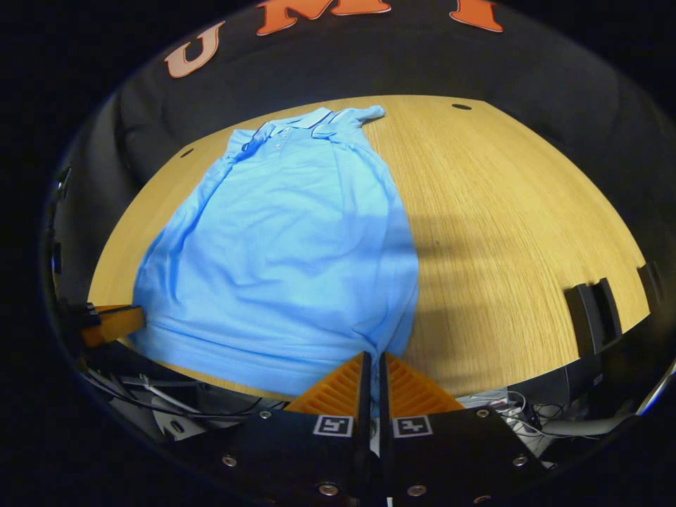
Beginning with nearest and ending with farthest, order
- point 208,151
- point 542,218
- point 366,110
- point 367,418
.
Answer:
point 367,418 → point 542,218 → point 366,110 → point 208,151

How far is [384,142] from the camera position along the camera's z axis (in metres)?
0.291

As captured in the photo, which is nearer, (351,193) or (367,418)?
(367,418)

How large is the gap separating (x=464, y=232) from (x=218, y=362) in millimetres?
244

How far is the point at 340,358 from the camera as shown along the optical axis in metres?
0.136

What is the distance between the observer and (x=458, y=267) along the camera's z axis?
155 mm

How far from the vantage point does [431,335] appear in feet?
0.431

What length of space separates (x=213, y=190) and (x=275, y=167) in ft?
0.352

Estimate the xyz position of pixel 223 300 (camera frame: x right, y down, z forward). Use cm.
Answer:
(-10.3, 4.5, 17.8)

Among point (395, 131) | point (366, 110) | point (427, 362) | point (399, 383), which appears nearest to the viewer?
point (399, 383)

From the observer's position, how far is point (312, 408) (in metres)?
0.077

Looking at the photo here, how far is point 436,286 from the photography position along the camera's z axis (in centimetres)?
15.1

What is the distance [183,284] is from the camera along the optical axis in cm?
20.1

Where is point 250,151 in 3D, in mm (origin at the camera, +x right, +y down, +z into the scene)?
(-166, -206, 349)

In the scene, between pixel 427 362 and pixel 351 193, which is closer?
pixel 427 362

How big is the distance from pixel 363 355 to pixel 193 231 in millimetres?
265

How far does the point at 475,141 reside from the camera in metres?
0.265

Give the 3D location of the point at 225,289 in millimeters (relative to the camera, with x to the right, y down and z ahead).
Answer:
(-103, 36, 185)

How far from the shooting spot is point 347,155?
0.271 metres

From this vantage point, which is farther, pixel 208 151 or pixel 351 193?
pixel 208 151

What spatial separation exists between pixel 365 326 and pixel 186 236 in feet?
0.843

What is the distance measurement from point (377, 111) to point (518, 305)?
43.2 centimetres

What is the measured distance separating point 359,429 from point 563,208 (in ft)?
1.014
